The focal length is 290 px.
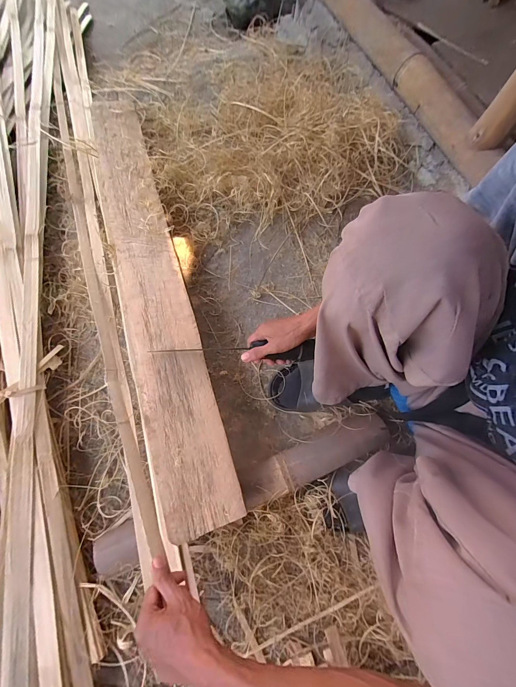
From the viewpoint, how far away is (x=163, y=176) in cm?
70.7

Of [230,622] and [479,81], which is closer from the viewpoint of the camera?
[230,622]

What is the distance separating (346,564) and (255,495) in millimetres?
204

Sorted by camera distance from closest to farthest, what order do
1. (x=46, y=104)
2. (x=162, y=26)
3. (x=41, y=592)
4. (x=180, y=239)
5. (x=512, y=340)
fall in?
1. (x=512, y=340)
2. (x=41, y=592)
3. (x=180, y=239)
4. (x=46, y=104)
5. (x=162, y=26)

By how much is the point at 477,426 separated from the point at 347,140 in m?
0.729

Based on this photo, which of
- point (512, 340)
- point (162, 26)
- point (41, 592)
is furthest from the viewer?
point (162, 26)

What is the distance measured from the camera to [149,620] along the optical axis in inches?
13.76

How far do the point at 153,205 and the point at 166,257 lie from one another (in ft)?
0.466

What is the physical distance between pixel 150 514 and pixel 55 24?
4.902ft

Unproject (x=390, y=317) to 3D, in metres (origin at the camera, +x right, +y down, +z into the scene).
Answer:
(0.093, -0.018, 0.200)

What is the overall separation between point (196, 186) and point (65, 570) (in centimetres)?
83.6

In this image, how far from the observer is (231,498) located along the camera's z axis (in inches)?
17.94

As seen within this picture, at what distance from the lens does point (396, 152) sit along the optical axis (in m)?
0.730

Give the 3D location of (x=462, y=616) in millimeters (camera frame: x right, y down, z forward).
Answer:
(105, 141, 148)

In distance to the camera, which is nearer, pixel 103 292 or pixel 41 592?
pixel 41 592

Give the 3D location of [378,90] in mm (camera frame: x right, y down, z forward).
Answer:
(309, -652, 736)

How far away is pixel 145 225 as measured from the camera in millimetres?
642

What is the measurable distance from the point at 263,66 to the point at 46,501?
1.186m

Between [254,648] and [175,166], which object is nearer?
[254,648]

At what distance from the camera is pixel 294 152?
0.723 m

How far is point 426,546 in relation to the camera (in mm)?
185

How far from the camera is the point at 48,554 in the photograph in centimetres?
47.5

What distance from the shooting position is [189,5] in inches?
44.44
